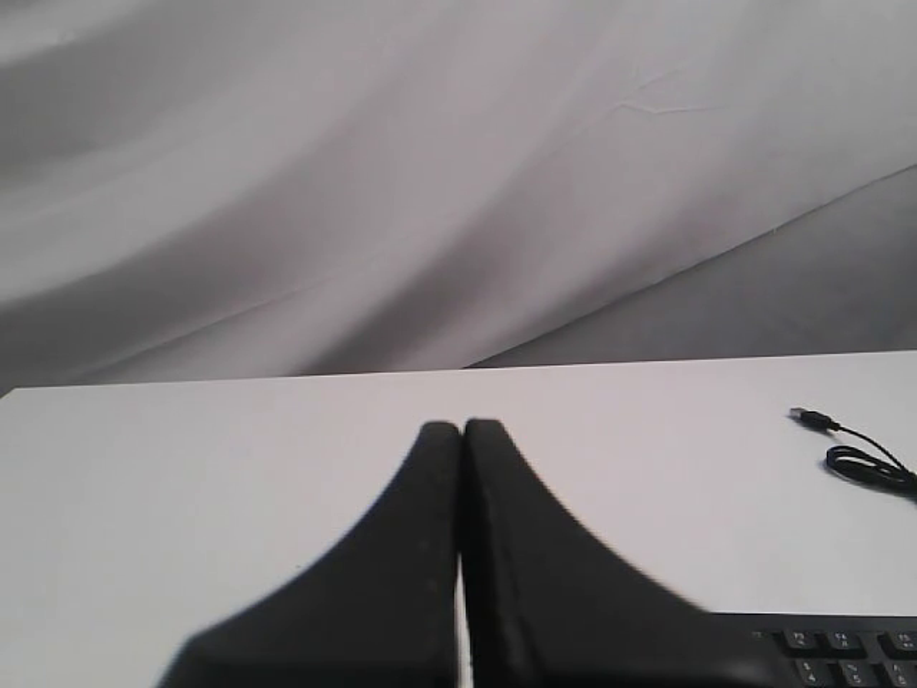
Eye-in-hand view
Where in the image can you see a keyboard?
(838, 652)

